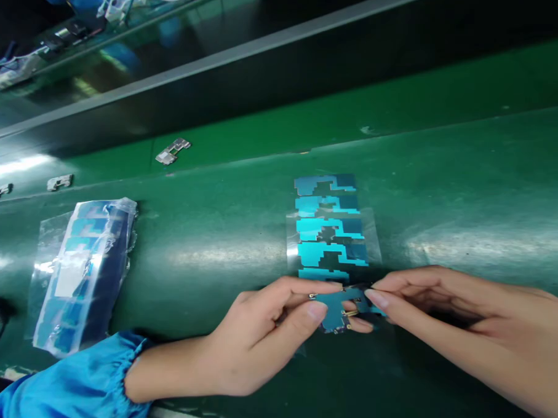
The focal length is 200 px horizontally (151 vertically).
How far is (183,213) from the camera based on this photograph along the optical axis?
26.2 cm

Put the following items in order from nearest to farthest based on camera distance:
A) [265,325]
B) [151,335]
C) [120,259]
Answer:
[265,325] → [151,335] → [120,259]

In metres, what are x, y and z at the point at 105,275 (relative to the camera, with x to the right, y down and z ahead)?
(-0.226, 0.117, 0.213)

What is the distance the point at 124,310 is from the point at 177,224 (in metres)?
0.164

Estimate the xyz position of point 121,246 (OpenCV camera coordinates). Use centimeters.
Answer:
(-22.8, 7.2, 24.2)

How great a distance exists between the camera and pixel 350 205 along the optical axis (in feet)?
0.800

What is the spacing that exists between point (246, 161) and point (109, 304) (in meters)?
0.324

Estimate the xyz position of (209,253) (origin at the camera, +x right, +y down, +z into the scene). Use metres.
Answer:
(-0.088, 0.075, 0.237)

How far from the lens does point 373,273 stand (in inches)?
8.66

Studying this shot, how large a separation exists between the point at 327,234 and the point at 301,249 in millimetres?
37

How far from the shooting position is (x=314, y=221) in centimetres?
23.9

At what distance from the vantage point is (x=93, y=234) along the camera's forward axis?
0.735 feet

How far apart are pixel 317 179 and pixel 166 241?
23.0cm

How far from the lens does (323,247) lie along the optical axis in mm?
229

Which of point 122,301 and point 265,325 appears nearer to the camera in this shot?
point 265,325

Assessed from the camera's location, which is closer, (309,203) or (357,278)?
(357,278)

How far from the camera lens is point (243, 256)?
0.232 meters

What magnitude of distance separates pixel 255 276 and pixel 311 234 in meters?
0.090

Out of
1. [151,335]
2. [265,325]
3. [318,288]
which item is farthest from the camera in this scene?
[151,335]

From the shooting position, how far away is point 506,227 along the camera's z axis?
228mm

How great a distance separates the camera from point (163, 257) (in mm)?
241

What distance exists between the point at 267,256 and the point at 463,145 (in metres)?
0.265

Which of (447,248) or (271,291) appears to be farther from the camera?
(447,248)
